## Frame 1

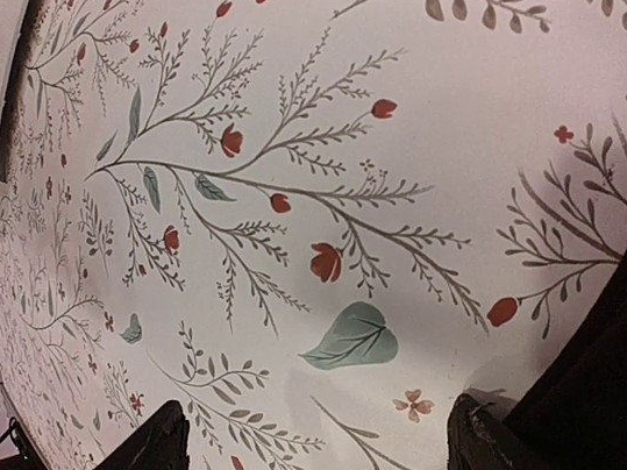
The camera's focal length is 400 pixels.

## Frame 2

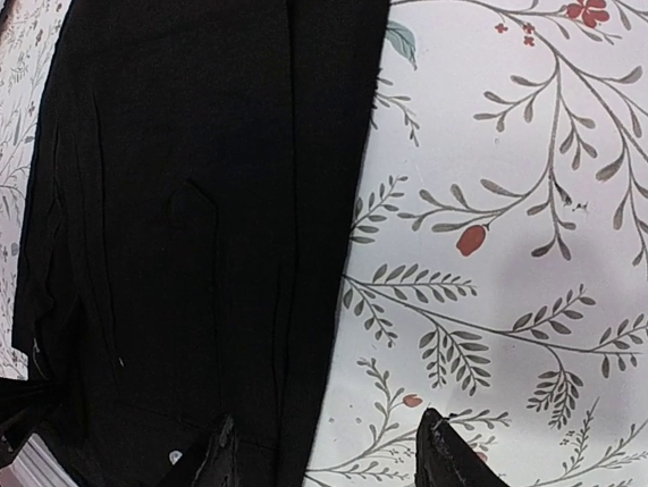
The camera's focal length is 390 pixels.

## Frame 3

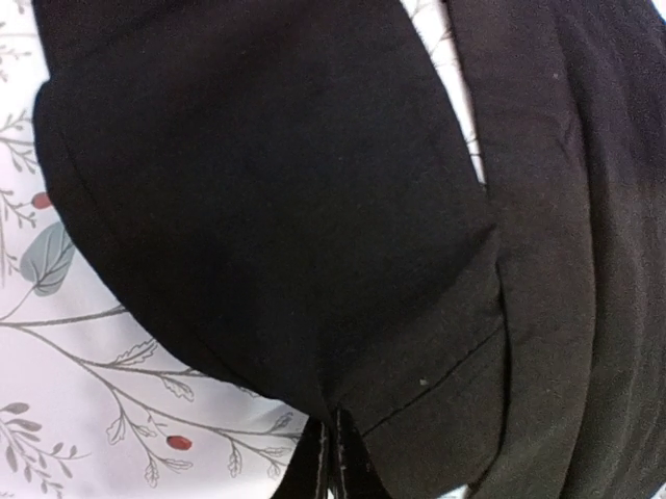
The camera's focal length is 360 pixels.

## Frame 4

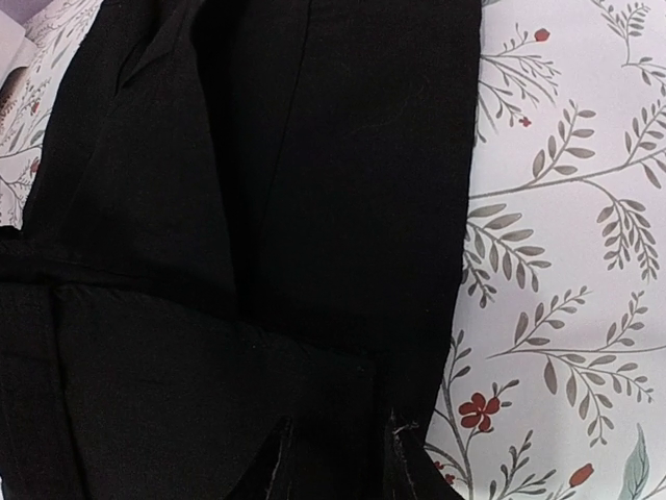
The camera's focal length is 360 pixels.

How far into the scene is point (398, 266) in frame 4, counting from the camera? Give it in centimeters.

10.8 centimeters

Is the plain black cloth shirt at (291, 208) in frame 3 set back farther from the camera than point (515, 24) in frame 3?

no

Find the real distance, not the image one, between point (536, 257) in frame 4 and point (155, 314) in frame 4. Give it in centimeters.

12.7 centimeters

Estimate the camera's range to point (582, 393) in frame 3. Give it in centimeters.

14.7 centimeters

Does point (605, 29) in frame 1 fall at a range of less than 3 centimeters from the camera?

no

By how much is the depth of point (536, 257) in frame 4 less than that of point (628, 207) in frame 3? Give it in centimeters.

7.1 centimeters

